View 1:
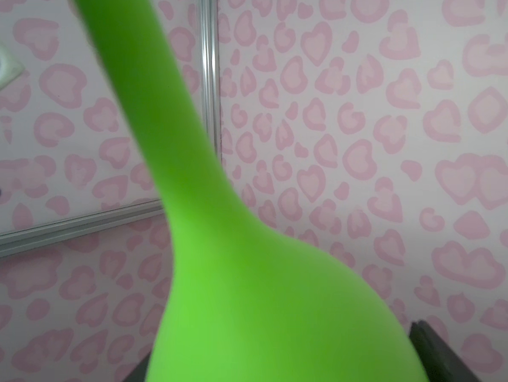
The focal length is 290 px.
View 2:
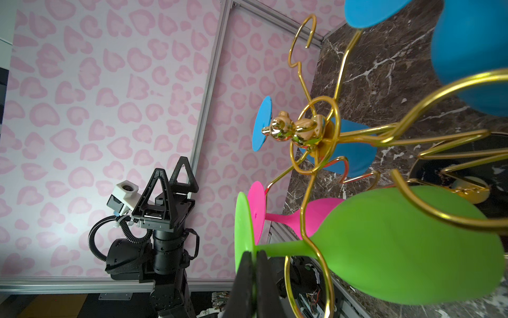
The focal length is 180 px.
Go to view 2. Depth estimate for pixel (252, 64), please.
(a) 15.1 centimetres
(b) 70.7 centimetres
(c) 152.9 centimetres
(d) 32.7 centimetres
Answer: (b) 70.7 centimetres
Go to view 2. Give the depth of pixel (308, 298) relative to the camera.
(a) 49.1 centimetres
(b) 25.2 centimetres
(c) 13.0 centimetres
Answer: (a) 49.1 centimetres
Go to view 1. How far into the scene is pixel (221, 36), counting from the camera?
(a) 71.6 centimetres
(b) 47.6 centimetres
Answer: (a) 71.6 centimetres
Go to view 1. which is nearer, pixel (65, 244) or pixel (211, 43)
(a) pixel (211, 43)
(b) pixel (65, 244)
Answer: (b) pixel (65, 244)
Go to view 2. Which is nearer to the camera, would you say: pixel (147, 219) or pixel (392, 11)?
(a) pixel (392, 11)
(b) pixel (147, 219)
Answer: (a) pixel (392, 11)
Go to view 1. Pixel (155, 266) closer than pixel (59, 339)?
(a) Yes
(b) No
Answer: (b) No
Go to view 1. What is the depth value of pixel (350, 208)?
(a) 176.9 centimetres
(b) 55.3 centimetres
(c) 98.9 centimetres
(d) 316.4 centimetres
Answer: (b) 55.3 centimetres
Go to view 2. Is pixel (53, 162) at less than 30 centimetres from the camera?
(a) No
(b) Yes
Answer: (a) No
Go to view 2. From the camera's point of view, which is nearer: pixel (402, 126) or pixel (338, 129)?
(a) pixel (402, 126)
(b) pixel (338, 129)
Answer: (a) pixel (402, 126)
